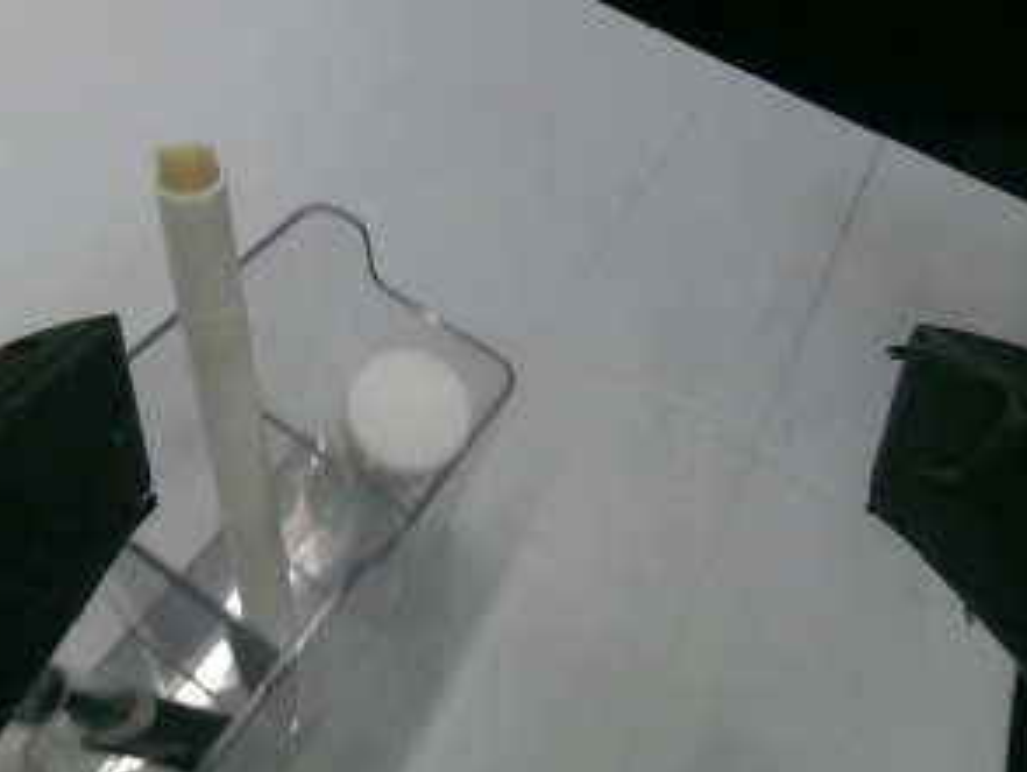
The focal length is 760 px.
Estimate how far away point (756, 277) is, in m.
0.34
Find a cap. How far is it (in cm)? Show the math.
Location: (406, 417)
Edge pixels: (364, 476), (442, 359)
Span in the image = √((442 - 364)² + (476 - 359)²) = 141 px
Actual span ≈ 2.9 cm
Distance = focal length × actual span / span in the image = 760 × 2.9 / 141 = 15.6 cm
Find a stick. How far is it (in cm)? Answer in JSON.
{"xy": [225, 420], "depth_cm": 15.8}
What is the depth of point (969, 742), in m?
0.24
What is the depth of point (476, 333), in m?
0.29
